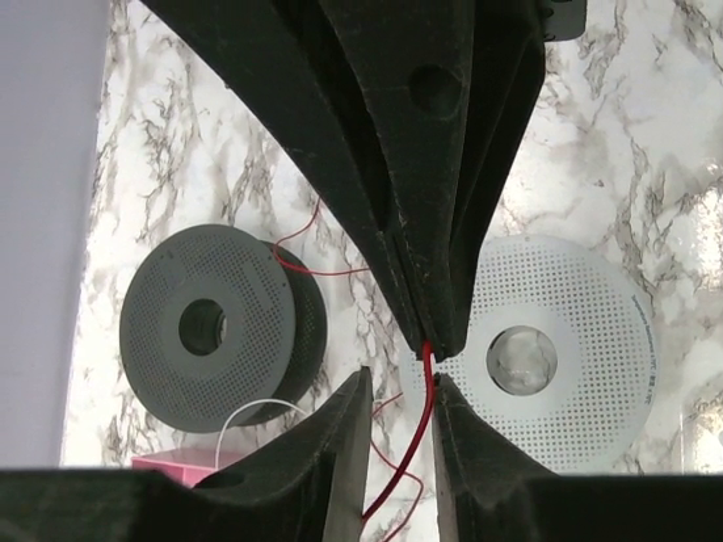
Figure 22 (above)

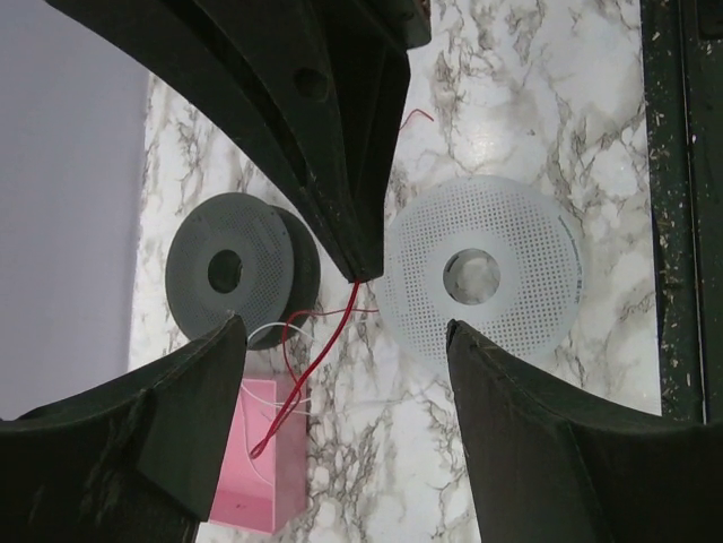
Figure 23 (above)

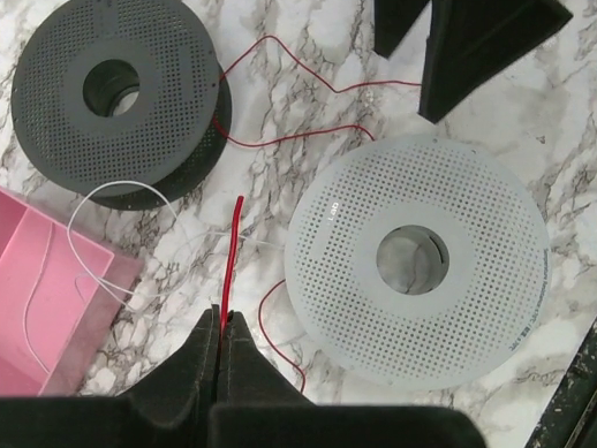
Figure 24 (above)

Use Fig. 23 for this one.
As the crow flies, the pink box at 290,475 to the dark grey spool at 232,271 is 27 cm.
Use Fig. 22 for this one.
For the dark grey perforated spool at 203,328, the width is 21 cm.
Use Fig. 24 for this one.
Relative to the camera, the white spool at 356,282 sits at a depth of 35 cm.
